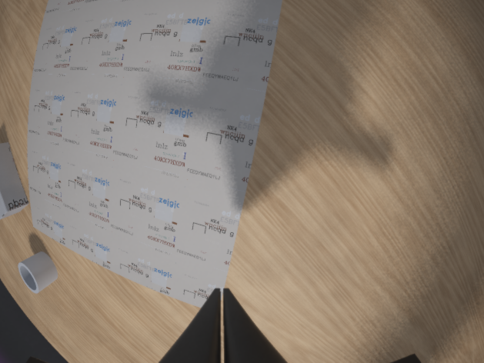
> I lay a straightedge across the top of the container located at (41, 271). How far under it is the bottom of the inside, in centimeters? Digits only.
2.7
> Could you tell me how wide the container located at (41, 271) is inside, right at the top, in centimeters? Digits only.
2.9
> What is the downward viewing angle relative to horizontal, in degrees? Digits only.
73
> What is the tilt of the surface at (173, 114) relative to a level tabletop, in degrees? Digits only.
0
